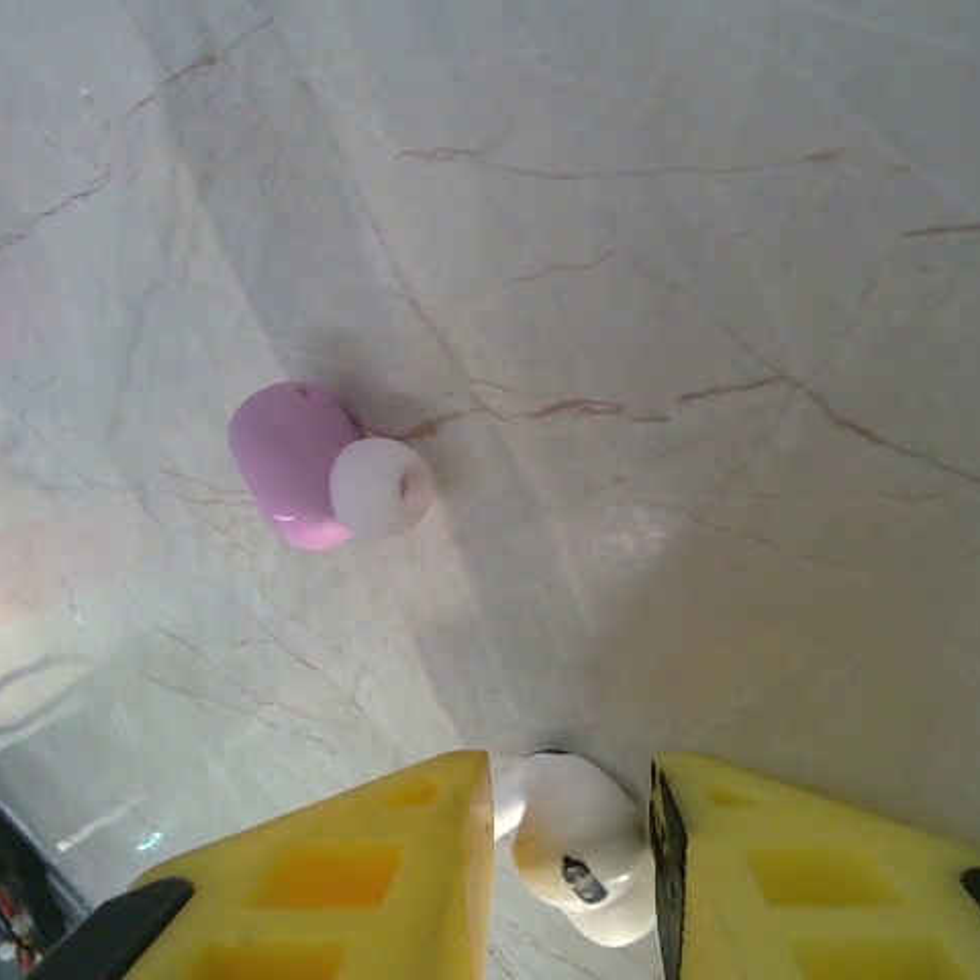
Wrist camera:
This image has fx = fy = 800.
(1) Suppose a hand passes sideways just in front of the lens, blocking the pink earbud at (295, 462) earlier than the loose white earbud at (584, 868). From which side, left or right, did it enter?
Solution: Left
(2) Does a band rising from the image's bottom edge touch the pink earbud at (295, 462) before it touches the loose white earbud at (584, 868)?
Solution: No
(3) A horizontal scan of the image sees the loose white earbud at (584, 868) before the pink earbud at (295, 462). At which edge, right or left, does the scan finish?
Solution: Left
